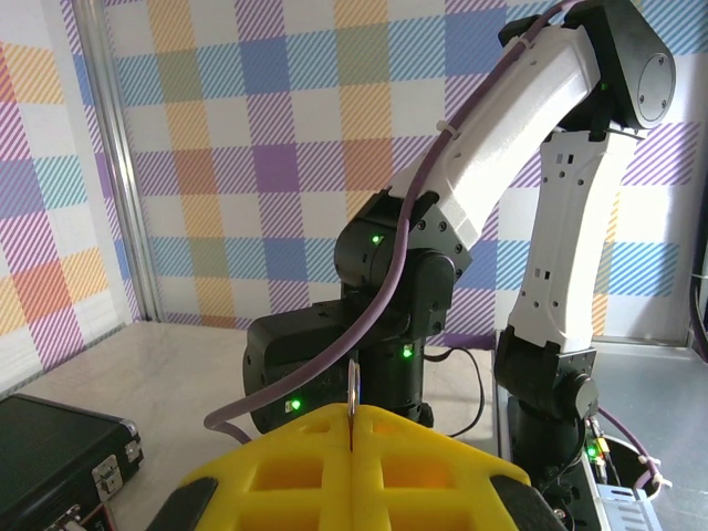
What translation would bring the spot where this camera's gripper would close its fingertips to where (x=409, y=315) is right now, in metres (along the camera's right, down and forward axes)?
(0.037, -0.005, 0.172)

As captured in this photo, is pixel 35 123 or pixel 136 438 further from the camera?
pixel 35 123

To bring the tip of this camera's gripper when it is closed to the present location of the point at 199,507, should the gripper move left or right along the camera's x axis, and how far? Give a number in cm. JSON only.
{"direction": "left", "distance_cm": 2.1}

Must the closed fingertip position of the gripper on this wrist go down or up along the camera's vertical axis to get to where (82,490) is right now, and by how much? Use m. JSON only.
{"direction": "down", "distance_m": 0.178}

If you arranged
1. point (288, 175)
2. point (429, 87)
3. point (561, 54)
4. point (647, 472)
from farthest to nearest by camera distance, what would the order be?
point (288, 175) → point (429, 87) → point (647, 472) → point (561, 54)

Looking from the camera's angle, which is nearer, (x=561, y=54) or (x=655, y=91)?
(x=561, y=54)

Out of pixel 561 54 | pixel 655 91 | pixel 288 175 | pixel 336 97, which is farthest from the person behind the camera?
pixel 288 175

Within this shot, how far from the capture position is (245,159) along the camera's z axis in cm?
81.9

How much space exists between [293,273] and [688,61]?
0.698 metres

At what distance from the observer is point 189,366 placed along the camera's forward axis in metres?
0.711

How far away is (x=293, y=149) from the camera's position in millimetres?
785

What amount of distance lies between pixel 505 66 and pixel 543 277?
0.184 m

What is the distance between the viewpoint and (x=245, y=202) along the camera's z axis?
847mm

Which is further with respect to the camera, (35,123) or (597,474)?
(35,123)

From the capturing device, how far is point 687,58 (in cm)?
58.3

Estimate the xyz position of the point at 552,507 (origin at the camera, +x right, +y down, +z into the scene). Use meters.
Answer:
(0.188, 0.220, 0.394)

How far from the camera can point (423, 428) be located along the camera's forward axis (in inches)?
3.14

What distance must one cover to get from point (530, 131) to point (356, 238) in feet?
0.466

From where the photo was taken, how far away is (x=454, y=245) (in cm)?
28.1

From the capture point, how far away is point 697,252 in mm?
636

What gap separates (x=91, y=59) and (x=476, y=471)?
989mm

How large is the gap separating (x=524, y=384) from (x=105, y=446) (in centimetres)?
42.1

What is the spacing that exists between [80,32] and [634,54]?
0.902 meters

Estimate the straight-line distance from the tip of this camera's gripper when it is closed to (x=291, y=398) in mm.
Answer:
167

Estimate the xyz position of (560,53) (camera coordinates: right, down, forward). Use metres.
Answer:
(0.147, -0.148, 0.298)

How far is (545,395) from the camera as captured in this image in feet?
1.299

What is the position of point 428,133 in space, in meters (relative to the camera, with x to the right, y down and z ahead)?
(0.133, -0.219, 0.711)
